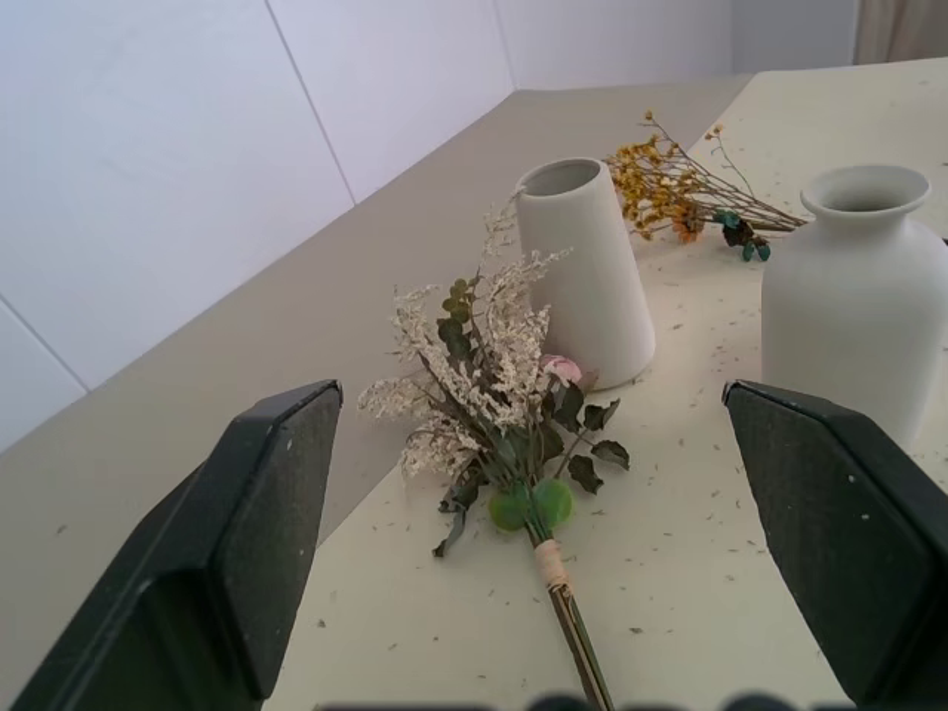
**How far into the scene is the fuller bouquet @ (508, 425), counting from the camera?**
approx. 0.326 metres

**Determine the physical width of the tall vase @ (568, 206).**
approx. 0.065 metres

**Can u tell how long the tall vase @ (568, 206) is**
approx. 0.148 metres

